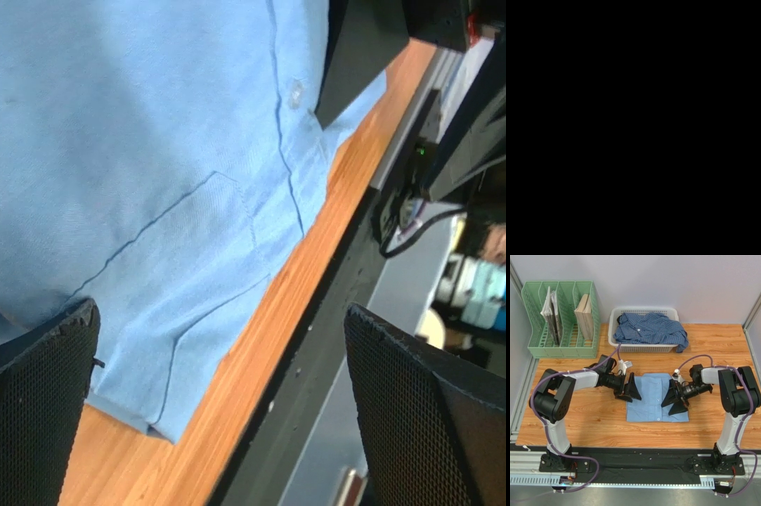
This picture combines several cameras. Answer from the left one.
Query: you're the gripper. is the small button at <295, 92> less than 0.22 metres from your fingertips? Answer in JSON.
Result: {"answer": true}
